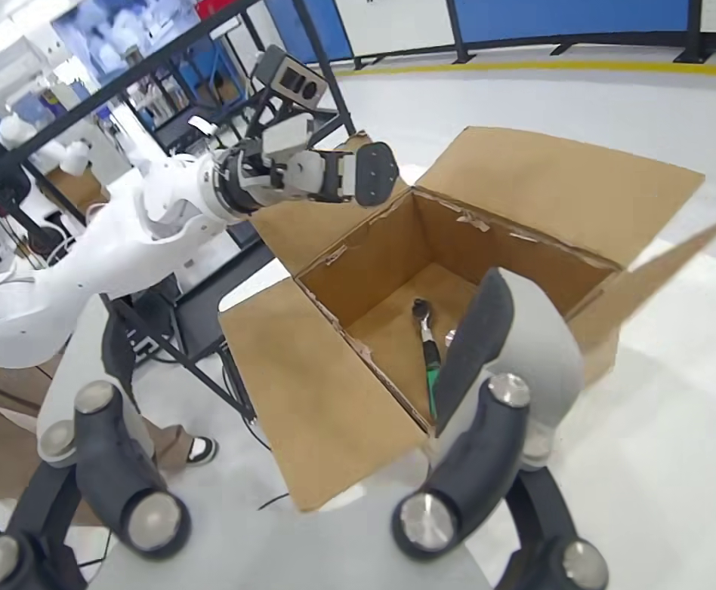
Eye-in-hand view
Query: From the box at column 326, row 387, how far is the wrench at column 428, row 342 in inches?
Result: 8.2 inches.
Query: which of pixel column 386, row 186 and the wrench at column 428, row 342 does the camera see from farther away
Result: The wrench at column 428, row 342.
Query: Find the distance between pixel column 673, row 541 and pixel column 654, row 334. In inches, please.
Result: 8.5 inches.
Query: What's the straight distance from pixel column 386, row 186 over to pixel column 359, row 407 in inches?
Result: 7.9 inches.
